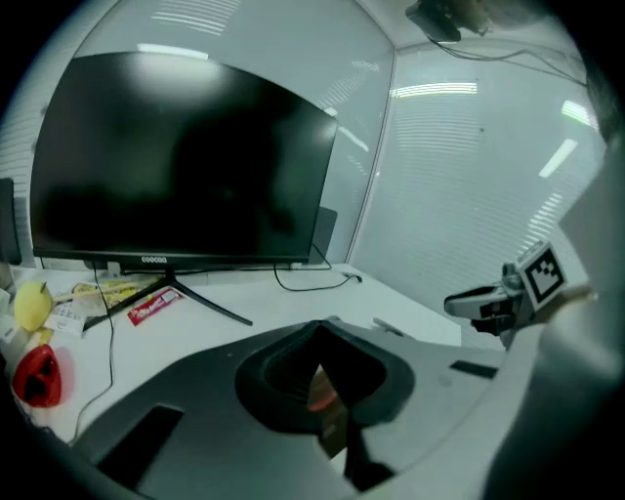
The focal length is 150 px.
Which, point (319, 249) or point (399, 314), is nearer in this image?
point (399, 314)

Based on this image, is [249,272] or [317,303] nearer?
[317,303]

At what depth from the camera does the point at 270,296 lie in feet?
1.179

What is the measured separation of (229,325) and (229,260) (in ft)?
0.406

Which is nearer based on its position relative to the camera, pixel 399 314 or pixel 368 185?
pixel 399 314

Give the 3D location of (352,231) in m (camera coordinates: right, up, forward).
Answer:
(0.201, 0.098, 0.762)

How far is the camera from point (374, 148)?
652mm

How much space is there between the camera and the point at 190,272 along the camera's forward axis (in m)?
0.337

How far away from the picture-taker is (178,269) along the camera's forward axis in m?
0.296

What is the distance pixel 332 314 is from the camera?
1.145 ft

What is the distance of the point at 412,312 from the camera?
431 millimetres

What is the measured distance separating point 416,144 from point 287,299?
2.806 ft

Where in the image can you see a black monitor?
[187,157]

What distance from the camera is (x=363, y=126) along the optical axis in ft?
1.826

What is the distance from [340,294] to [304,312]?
0.537 feet

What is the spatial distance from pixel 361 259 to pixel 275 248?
576 mm

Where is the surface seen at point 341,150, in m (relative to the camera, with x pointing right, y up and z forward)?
(0.113, 0.414, 0.538)

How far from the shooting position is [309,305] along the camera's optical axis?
0.366 metres
